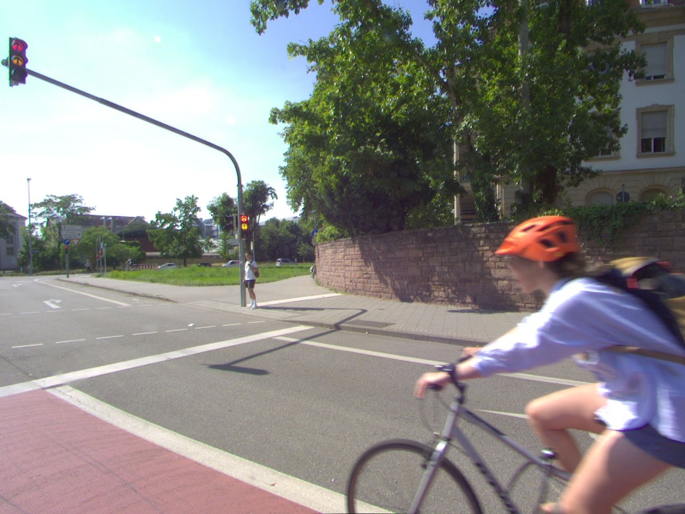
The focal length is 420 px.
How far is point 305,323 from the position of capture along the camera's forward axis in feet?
35.9

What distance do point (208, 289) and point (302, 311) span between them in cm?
1060

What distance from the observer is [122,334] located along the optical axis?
9433 mm

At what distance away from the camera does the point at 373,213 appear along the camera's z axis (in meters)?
14.9

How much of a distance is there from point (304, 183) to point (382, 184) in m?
25.1

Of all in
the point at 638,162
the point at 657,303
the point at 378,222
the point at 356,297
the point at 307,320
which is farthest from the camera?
the point at 638,162

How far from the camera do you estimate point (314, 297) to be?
1701 cm

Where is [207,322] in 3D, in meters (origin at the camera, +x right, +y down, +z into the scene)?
(-3.58, 1.68, 11.34)

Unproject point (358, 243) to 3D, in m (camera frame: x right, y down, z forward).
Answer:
(0.68, -0.51, 17.16)

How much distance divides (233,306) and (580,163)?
12.9m

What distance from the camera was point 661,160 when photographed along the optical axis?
989 inches

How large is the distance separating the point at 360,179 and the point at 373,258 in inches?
118

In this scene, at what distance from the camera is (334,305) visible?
14.3 m

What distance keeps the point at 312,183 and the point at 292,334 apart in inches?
1237

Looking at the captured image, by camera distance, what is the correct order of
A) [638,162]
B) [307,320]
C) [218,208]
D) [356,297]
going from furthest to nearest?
1. [218,208]
2. [638,162]
3. [356,297]
4. [307,320]

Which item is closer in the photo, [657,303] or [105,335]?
[657,303]

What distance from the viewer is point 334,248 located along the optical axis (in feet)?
65.4

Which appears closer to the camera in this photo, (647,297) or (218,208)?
(647,297)

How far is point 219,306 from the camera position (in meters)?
15.3

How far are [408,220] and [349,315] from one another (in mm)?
6281

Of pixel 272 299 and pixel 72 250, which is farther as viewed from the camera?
pixel 72 250

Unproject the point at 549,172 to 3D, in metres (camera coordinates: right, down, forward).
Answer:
(7.86, -3.09, 15.74)

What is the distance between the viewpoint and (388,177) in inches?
558
